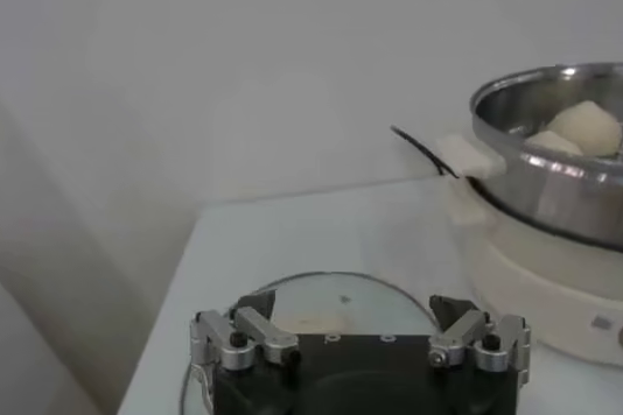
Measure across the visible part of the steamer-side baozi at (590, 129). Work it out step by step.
True span: about 6.8 cm
Opposite edges: (563, 111), (617, 147)
Span in pixels = sqrt((617 - 563)^2 + (147 - 111)^2) = 65 px
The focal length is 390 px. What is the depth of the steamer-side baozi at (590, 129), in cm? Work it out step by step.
Depth = focal length * true span / span in pixels = 390 * 6.8 / 65 = 40.8 cm
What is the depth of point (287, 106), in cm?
62.1
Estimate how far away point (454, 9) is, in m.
0.571
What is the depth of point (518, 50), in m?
0.613
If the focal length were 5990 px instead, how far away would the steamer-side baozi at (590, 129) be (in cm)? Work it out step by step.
Depth = focal length * true span / span in pixels = 5990 * 6.8 / 65 = 626.6 cm
